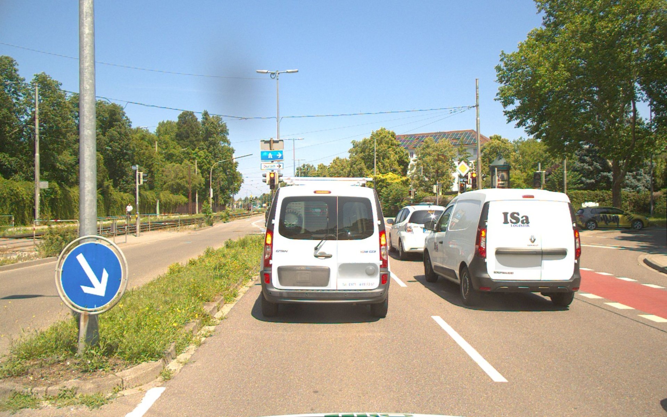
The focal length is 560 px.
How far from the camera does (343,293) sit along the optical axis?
7.15m

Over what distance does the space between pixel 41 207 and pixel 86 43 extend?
44.7 meters

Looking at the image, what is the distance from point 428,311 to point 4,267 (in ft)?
36.6

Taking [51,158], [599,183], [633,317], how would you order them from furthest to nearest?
[599,183], [51,158], [633,317]

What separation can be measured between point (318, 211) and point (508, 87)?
129 feet

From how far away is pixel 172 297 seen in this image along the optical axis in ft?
26.0

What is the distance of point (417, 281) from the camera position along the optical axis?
37.9 feet

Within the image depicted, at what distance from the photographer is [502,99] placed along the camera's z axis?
43729 millimetres

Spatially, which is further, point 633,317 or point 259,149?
point 259,149

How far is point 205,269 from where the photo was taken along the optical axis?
11.7 meters

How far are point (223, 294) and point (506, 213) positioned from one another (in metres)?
4.49

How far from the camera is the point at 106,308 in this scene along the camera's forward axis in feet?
17.0

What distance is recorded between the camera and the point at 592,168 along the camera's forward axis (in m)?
61.2

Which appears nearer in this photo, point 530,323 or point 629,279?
point 530,323

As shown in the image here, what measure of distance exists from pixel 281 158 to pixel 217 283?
66.0 ft

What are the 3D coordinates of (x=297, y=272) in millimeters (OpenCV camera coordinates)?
(-535, 837, 7270)

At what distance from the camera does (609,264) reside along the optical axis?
602 inches

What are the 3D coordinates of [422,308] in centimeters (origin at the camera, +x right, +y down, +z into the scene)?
(125, 148, 844)

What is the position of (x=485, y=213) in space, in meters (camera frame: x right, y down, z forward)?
(2.18, 0.11, 8.33)

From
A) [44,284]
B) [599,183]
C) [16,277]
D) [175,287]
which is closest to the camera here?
[175,287]

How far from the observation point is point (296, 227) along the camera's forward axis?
7.68m

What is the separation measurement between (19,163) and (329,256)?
45.8m

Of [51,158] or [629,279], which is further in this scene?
[51,158]
